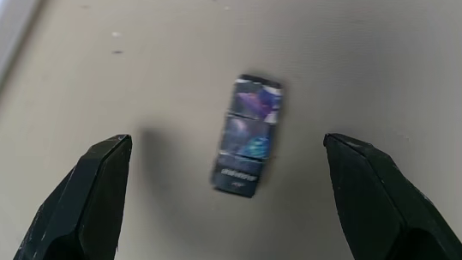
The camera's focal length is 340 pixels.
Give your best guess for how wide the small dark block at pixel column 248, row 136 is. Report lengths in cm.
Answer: 1.8
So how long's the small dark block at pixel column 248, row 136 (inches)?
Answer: 1.7
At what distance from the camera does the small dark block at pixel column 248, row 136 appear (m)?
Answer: 0.116
